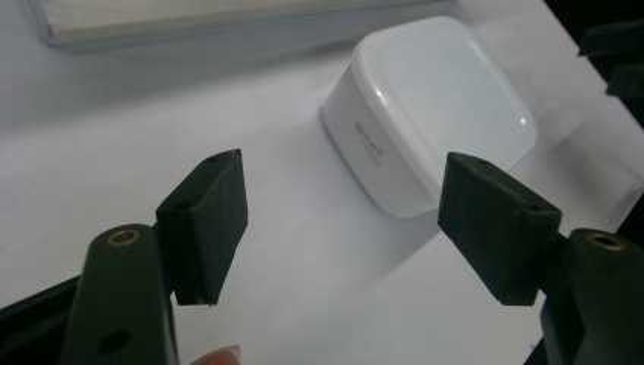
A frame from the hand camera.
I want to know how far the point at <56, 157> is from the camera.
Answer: 16 centimeters
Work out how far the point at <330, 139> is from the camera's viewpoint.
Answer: 23 centimeters
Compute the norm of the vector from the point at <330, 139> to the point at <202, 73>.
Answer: 9 centimeters
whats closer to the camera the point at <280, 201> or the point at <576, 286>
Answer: the point at <576, 286>
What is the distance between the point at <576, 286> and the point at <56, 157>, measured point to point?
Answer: 21 centimeters
